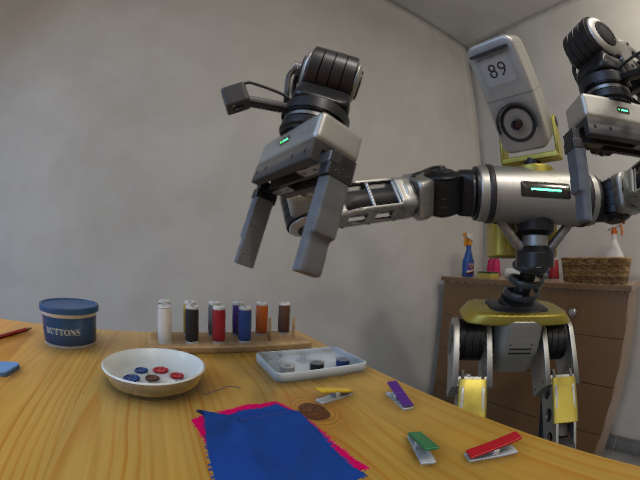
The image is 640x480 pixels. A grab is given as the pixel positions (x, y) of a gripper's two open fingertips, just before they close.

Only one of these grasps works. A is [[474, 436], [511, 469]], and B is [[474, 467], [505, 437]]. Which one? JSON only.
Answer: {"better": "A", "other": "slips"}

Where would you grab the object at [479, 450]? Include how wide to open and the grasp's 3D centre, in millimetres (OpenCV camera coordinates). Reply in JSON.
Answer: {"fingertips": [[484, 441], [501, 462]], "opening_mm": 33, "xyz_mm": [134, 164, 182]}

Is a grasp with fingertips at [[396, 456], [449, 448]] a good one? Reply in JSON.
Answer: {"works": true}

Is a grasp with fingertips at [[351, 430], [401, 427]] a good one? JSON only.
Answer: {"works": false, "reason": "misses"}

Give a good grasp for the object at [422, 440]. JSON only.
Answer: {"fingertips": [[400, 448], [440, 444]]}

